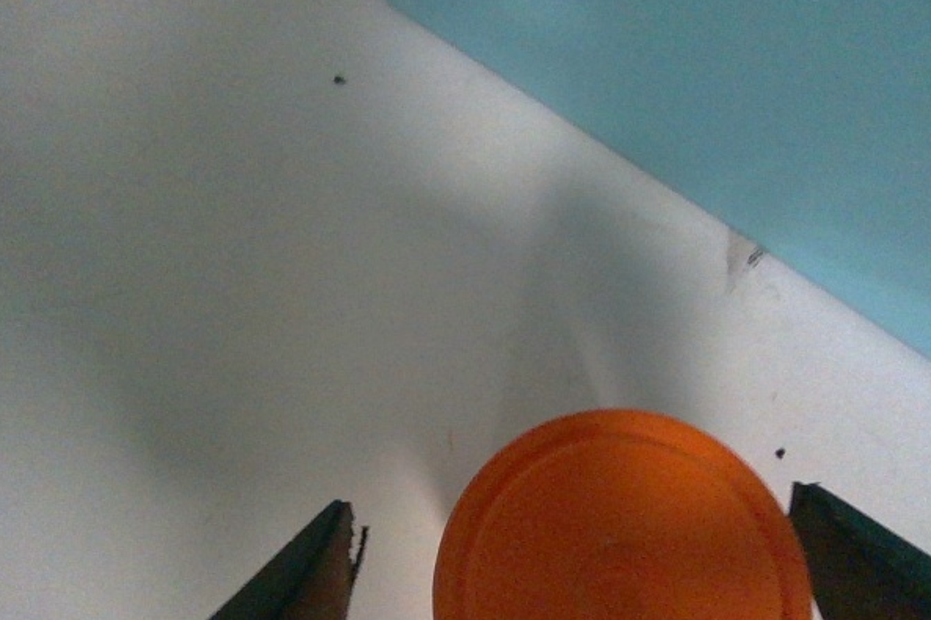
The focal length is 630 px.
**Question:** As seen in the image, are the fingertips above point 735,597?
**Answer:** yes

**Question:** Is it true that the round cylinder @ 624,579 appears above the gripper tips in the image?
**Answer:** no

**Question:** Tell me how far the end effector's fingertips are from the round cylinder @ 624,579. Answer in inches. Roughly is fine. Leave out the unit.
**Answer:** 1

